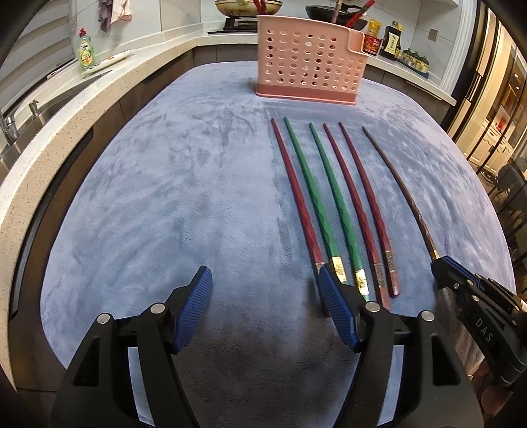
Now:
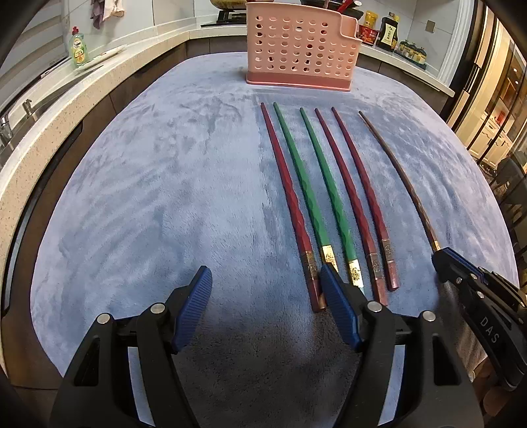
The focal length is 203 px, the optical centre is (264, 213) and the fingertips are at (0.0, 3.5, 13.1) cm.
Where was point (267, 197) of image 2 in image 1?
[282, 210]
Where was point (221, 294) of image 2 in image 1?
[241, 301]
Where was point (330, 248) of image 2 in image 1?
[339, 259]
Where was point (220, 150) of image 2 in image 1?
[235, 164]
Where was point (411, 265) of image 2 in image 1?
[412, 274]
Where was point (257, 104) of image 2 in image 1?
[268, 118]
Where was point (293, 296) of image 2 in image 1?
[306, 302]
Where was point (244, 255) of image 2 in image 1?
[262, 265]
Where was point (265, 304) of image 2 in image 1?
[281, 309]
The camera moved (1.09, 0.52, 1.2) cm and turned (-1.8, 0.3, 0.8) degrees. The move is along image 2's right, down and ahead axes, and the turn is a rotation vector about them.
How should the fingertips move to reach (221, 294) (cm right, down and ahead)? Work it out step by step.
Same point in image 1: (241, 301)
Lens distortion: small
With the camera's turn undone = (241, 301) rotated by (1.8, -0.3, -0.8) degrees = (241, 294)
Disparity in x = 241 - 221 = 20 px
Pixels from centre = 241 - 264 = -23 px
Depth = (focal length * move right - pixels from centre * move ahead) / disparity = (203 * 1.09 - (-23) * 1.2) / 20 = (221.27 - (-27.6)) / 20 = 248.87 / 20 = 12.4 cm
Right of the camera ≈ -2.8 cm
Down from the camera ≈ 5.3 cm
From the fingertips = (right, down, depth) - fingertips = (-2.8, 5.3, 12.4) - (0.0, 3.5, 13.1) = (-2.8, 1.8, -0.7) cm
Between the fingers? maybe
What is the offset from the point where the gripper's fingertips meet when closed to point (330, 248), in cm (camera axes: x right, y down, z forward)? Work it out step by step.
Same point in image 1: (339, 259)
Lens distortion: small
With the camera's turn undone = (339, 259) rotated by (1.8, -0.3, -0.8) degrees = (338, 251)
Disparity in x = 338 - 330 = 8 px, too small to triangulate
Depth by eye ≈ 12.9 cm
Right of the camera ≈ 4.4 cm
Down from the camera ≈ 2.3 cm
From the fingertips = (right, down, depth) - fingertips = (4.4, 2.3, 12.9) - (0.0, 3.5, 13.1) = (4.4, -1.2, -0.2) cm
Between the fingers? maybe
